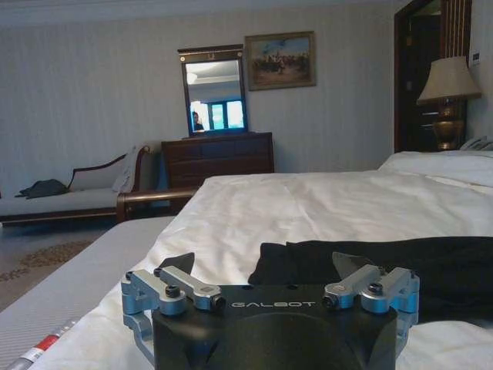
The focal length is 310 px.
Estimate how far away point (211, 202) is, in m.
1.154
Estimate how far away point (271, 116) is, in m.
3.650
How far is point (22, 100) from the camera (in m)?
3.502
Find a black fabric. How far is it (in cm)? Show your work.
Pixel: (47, 188)
Edges: (19, 191), (64, 185)
Apparent size = √((64 − 19)² + (191 − 185)²) = 45 px
Real size ≈ 49.1 cm
Distance = focal length × real size ÷ apparent size = 310 × 49.1 ÷ 45 = 338.2 cm
